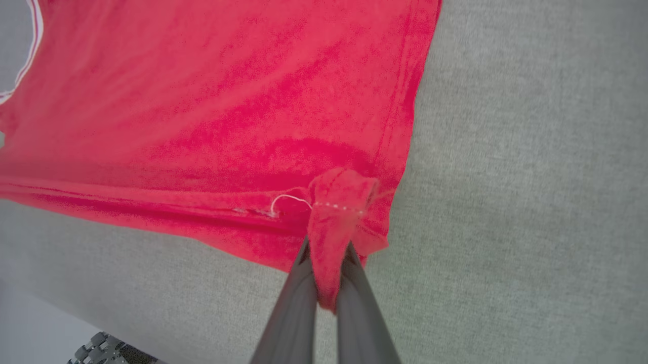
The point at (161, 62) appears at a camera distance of 19.9 cm.
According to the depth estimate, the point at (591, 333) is 12.9 cm from the camera.
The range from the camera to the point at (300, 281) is 6.8 cm.
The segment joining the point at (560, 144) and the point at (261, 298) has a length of 21.3 cm.
